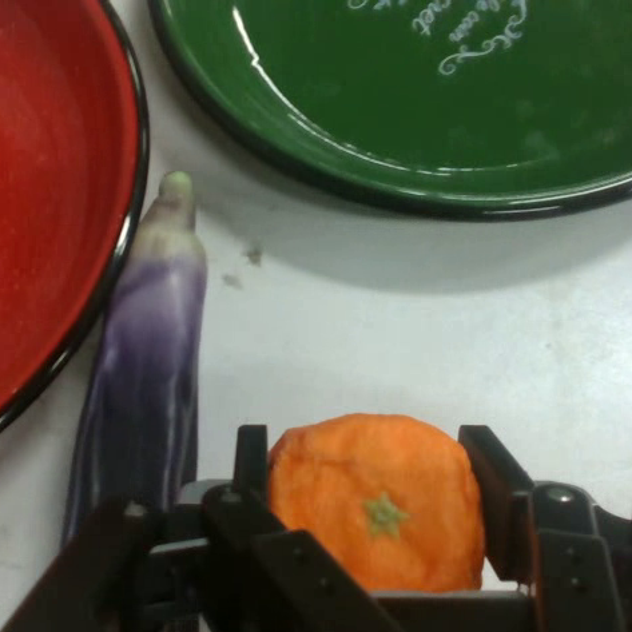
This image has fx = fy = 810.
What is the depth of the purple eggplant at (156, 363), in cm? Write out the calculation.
Physical span ≈ 2.9 cm
Opposite edges: (96, 355), (198, 370)
Apparent span = sqrt((198 - 96)^2 + (370 - 355)^2) = 103 px
Depth = focal length * physical span / apparent span = 810 * 2.9 / 103 = 22.8 cm
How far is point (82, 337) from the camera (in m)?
0.23
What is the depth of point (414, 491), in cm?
15.5
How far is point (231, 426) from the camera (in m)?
0.25
